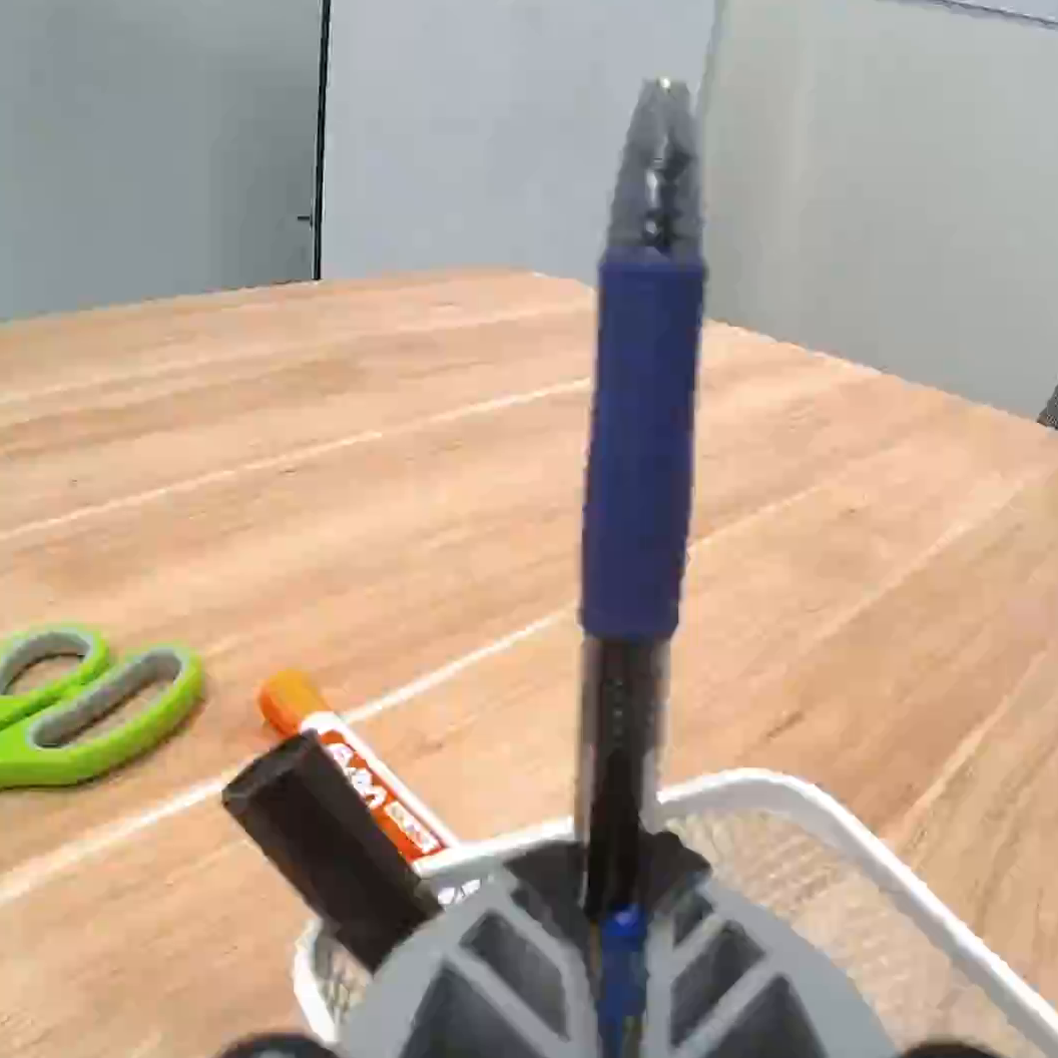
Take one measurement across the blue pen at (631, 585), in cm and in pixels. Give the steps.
Actual size ≈ 1.0 cm
Edge pixels: (581, 582), (682, 588)
Size in the image = √((682 − 581)² + (588 − 582)²) = 101 px
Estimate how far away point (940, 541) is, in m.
0.559
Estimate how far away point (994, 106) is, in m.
2.253
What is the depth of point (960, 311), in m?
2.447
